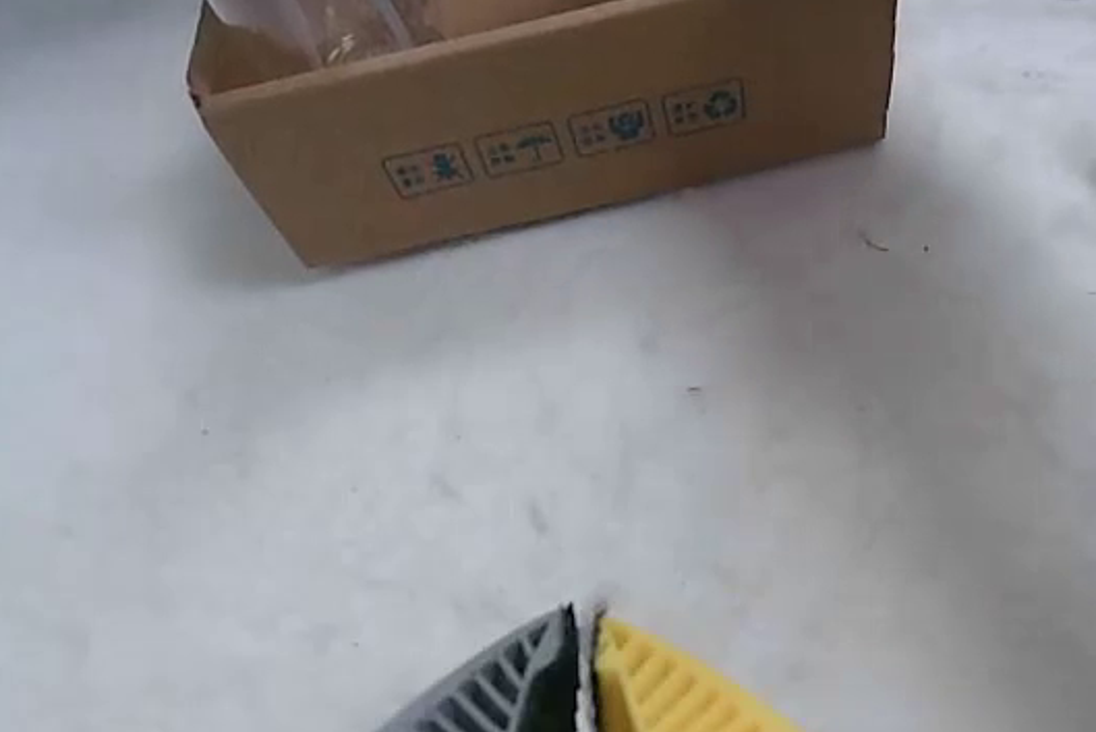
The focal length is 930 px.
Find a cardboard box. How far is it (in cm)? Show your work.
Location: (632, 98)
Edges: (215, 140), (890, 82)
Span in pixels = √((890 - 215)² + (140 - 82)²) = 677 px
Real span ≈ 17.5 cm
Distance = focal length × real span / span in pixels = 930 × 17.5 / 677 = 24.0 cm
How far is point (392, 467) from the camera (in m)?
0.24
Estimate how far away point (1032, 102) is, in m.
0.25
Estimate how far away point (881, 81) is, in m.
0.24
